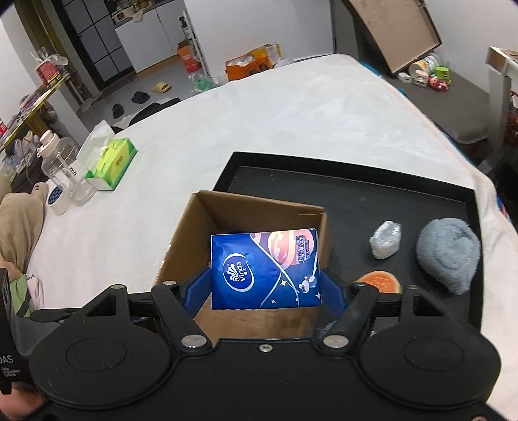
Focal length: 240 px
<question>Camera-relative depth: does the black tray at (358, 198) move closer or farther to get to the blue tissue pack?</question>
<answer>closer</answer>
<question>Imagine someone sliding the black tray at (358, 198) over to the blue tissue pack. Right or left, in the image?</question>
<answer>left</answer>
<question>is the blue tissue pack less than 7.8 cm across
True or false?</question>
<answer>true</answer>
